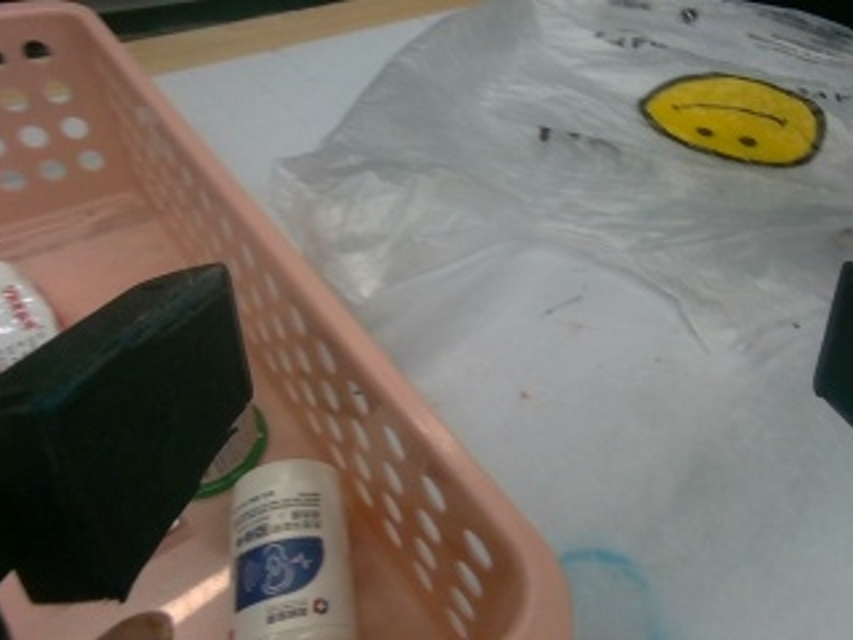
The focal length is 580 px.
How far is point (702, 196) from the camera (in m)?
0.326
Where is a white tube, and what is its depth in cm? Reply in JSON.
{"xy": [9, 310], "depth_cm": 19.9}
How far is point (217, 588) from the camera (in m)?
0.168
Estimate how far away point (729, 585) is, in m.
0.185
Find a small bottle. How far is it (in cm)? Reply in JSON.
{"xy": [289, 548], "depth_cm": 14.6}
